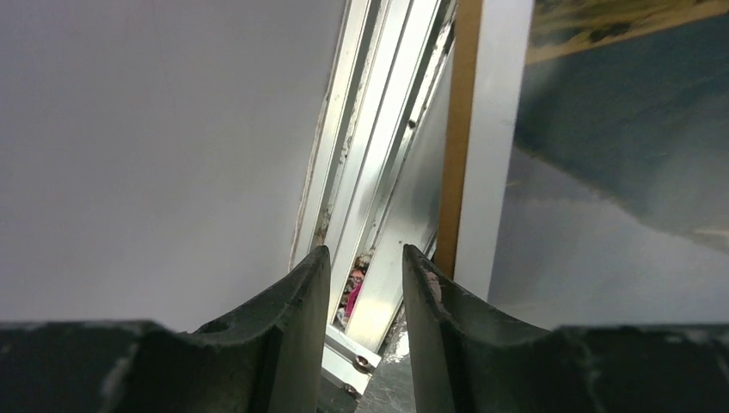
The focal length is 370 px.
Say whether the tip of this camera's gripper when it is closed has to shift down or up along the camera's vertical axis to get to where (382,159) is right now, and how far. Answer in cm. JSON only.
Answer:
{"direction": "up", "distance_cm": 3.9}

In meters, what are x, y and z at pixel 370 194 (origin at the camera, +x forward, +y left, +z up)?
(0.171, 0.000, 0.006)

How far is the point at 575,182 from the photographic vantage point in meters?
0.105

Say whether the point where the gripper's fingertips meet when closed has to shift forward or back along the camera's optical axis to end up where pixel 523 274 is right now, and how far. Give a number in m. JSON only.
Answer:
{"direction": "back", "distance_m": 0.025}

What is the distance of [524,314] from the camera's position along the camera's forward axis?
0.425ft

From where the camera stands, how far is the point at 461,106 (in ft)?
0.363

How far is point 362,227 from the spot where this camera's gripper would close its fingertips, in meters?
0.030

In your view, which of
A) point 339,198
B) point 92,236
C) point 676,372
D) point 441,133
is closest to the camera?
point 676,372

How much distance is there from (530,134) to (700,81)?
38 millimetres

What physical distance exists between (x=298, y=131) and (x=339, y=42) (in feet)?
0.150

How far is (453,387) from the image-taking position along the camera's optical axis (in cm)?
6.2

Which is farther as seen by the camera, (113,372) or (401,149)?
(401,149)

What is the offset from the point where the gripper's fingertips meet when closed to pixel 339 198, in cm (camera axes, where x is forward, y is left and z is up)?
(4.1, 1.4, 2.3)

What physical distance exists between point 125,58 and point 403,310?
0.138 metres

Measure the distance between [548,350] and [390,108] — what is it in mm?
128

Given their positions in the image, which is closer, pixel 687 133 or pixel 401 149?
pixel 687 133

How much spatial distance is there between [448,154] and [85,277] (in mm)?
122

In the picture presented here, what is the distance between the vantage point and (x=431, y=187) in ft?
0.485

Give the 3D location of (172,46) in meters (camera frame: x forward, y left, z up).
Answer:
(0.104, 0.056, 0.046)

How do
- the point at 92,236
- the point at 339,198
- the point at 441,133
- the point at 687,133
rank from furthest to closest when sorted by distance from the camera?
the point at 339,198, the point at 441,133, the point at 92,236, the point at 687,133

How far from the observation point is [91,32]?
85 mm

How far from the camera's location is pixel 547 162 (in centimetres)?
10.7

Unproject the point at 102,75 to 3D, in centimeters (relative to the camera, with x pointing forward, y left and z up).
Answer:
(9.2, 6.7, 3.3)

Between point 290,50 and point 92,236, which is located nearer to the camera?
point 92,236

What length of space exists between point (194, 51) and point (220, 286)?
0.121m

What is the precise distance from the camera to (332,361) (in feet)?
0.721

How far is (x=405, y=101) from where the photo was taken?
0.480 ft
